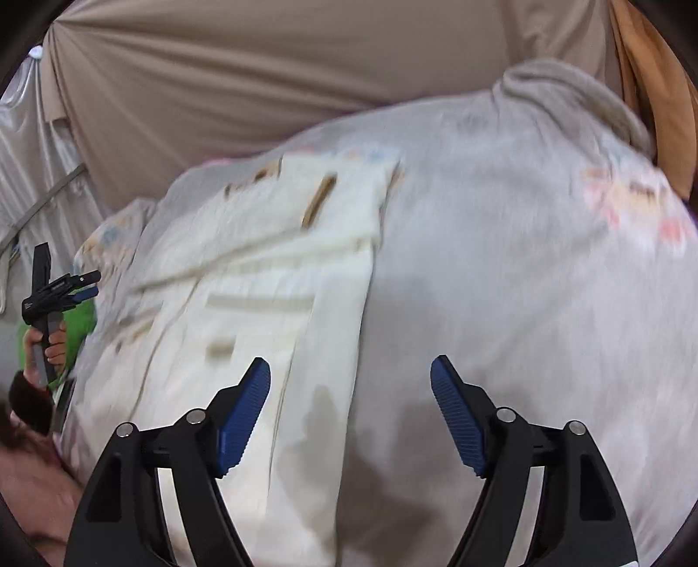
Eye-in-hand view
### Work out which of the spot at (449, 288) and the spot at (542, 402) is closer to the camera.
the spot at (542, 402)

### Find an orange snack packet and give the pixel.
The camera can't see the orange snack packet from here.

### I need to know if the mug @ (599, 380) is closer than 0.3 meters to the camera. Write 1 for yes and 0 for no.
This image doesn't seem to have a mug in it.

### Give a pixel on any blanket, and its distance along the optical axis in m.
(523, 284), 0.204 meters

